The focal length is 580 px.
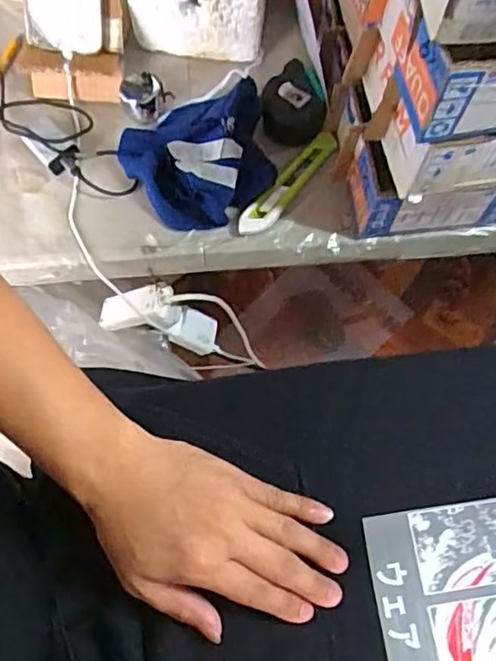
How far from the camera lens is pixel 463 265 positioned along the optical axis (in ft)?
4.939

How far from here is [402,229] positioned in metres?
0.622

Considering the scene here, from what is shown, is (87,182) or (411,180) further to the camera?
(87,182)

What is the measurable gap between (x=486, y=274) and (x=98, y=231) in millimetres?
1164

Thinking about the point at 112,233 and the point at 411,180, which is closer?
the point at 411,180

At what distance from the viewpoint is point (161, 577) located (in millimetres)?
330

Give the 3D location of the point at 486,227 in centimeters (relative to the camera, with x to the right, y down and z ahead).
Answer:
(25.5, -10.9, 63.2)

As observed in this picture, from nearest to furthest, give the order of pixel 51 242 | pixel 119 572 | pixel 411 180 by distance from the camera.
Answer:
1. pixel 119 572
2. pixel 411 180
3. pixel 51 242

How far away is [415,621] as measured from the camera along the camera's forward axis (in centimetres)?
36.1

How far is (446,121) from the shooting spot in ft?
1.484

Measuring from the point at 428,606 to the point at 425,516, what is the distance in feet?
0.190

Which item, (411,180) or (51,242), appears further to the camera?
(51,242)

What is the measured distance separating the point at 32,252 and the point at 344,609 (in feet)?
1.505

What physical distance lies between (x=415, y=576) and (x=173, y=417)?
0.648 feet

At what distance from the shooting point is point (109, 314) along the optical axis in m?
0.756

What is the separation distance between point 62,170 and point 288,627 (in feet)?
1.691

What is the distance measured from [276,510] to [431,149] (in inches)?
12.38

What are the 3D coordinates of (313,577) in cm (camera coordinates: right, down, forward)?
(4.2, 15.6, 35.7)

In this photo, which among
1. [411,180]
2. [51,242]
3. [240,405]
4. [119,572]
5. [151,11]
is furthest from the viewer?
[151,11]

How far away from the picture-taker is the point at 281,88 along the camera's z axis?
0.653 m

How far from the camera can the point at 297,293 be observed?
1481 millimetres

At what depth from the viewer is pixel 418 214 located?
0.594 meters

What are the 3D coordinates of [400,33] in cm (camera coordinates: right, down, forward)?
(11.7, -22.6, 46.6)
